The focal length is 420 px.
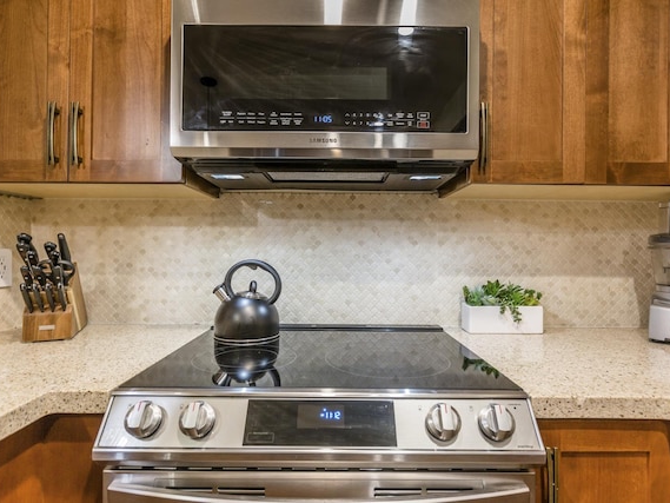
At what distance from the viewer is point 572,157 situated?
1151 mm

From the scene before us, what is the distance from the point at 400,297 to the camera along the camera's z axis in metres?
1.51

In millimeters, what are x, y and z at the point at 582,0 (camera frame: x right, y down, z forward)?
(687, -697, 1149)

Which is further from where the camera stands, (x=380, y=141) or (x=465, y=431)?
(x=380, y=141)

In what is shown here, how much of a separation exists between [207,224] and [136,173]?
0.38 metres

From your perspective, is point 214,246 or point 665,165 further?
point 214,246

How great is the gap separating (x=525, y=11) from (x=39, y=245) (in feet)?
5.79

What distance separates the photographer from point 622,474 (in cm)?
84

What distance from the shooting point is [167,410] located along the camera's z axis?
82cm

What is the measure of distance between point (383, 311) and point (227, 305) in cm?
58

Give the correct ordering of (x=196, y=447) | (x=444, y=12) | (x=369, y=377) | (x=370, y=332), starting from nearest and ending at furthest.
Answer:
(x=196, y=447), (x=369, y=377), (x=444, y=12), (x=370, y=332)

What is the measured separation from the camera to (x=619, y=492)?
2.75ft

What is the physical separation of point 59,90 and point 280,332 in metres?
0.95

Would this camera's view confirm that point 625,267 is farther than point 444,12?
Yes

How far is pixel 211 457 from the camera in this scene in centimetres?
77

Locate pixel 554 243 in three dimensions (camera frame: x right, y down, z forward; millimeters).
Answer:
(796, -30, 1504)

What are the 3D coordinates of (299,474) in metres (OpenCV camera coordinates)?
(-0.06, 0.41, 0.77)

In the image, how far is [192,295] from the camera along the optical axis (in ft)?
4.98

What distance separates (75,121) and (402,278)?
111 centimetres

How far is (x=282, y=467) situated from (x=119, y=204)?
1162mm

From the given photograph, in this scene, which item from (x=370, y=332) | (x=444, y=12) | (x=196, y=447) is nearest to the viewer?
(x=196, y=447)

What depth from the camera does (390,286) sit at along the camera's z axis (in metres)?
1.51

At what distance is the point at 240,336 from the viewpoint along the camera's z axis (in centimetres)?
119
